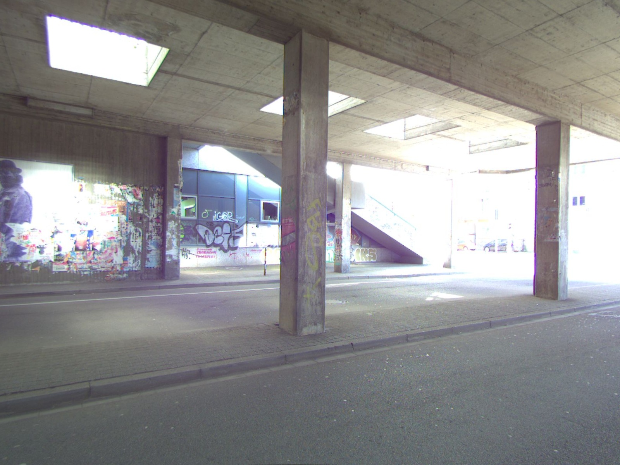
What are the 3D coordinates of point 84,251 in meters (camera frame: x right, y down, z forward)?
(-6.62, 0.53, 10.97)

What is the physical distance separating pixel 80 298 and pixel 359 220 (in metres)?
13.7

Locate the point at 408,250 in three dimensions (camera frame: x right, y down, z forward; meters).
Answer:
(5.57, 1.01, 21.74)

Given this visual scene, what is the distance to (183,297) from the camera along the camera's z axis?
879 centimetres

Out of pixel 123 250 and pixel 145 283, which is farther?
pixel 123 250

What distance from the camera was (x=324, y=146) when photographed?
18.0 feet

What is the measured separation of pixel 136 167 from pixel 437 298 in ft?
31.1

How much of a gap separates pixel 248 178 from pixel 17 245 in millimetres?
9504

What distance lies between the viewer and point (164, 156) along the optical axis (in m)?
12.0

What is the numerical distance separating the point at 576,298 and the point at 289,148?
7707 mm

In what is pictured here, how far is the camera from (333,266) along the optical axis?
1619cm

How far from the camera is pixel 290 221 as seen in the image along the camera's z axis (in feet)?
17.4

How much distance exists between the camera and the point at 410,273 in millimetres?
16609

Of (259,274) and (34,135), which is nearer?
(34,135)

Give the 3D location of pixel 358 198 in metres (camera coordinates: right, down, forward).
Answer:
(2.17, -1.45, 17.28)

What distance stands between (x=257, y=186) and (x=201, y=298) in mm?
9790

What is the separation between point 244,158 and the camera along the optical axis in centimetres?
1571

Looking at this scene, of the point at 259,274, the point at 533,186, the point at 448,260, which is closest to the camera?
the point at 533,186

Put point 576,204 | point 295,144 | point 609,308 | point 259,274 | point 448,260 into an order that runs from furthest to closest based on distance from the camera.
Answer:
point 576,204 > point 448,260 > point 259,274 > point 609,308 > point 295,144

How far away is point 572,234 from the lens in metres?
44.3

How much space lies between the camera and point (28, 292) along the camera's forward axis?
30.4ft

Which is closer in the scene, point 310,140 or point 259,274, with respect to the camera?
point 310,140

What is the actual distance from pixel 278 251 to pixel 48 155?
28.8 ft
